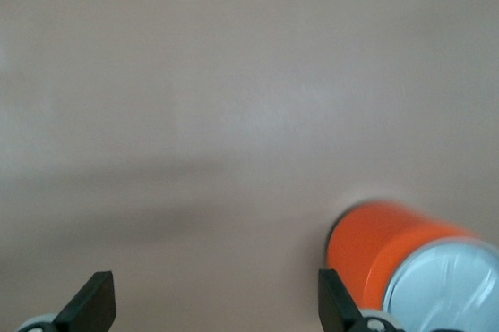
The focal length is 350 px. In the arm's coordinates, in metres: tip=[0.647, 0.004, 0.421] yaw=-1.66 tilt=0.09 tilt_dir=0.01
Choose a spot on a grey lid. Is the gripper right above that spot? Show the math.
Grey lid: at (454, 293)
Going straight down, the gripper lands at: (233, 177)
Error right in the picture ≈ 0.256 m
Error up in the picture ≈ -0.116 m
Picture right, in the arm's axes = (cos(yaw), sin(yaw)) = (cos(-1.66), sin(-1.66)) = (-0.089, -0.996)
Picture up, in the arm's axes = (-sin(yaw), cos(yaw)) = (0.996, -0.089)
Move = error right × picture right + error up × picture up = 0.256 × (-0.089, -0.996) + (-0.116) × (0.996, -0.089) = (-0.138, -0.245) m
Target = tip + move = (0.647, 0.004) + (-0.138, -0.245) = (0.509, -0.241) m
Length of the move = √((-0.138)² + (-0.245)²) = 0.281 m
Lined up (within 0.02 m)? 0.281 ≥ 0.02, so no
